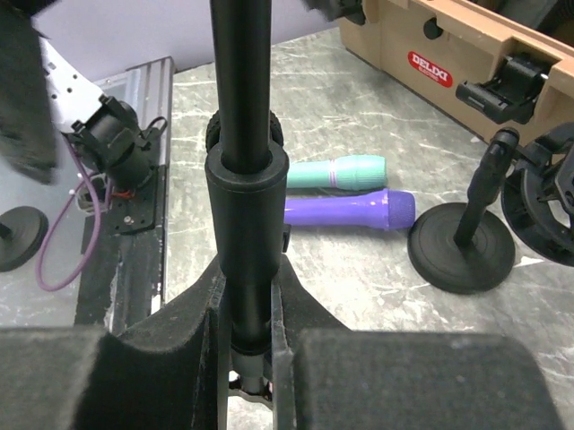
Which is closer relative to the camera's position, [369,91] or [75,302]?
[75,302]

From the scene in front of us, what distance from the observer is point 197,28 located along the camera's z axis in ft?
2.377

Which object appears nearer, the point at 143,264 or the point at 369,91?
the point at 143,264

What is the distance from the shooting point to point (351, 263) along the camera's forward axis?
465 millimetres

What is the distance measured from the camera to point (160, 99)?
69.7 cm

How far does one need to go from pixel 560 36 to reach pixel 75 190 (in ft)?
2.417

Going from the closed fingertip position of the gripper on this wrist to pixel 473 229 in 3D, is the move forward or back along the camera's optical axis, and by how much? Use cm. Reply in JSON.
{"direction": "forward", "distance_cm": 25.1}

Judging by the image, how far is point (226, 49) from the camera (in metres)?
0.066

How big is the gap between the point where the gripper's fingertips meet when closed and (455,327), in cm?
33.3

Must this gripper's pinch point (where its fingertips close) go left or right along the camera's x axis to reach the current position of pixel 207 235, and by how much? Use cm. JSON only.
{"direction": "left", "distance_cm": 9.6}

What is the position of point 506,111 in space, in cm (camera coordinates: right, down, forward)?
(19.8, -9.4, 35.9)

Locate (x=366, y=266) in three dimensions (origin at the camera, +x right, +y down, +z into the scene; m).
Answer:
(0.092, 0.060, 0.460)

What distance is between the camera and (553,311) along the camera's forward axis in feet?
1.309

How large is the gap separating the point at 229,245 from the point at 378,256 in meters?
0.387

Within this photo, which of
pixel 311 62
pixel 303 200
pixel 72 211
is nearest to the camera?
pixel 303 200

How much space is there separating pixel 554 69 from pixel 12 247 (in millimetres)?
696

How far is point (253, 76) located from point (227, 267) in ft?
0.182

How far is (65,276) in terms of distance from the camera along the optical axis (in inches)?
20.89

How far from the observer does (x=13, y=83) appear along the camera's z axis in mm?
102

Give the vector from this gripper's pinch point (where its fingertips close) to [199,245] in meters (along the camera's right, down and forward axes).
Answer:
(-0.105, 0.023, 0.370)

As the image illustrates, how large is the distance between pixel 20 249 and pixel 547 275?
0.680m

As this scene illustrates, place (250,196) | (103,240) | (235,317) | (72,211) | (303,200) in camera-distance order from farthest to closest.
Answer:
(72,211) > (103,240) > (303,200) > (235,317) > (250,196)

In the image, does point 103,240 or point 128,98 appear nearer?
point 103,240

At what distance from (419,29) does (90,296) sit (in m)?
0.541

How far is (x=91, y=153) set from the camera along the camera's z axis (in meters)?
0.482

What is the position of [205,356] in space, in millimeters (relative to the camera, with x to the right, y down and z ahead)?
(-16, 27, 75)

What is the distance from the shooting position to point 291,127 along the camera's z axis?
1.971 ft
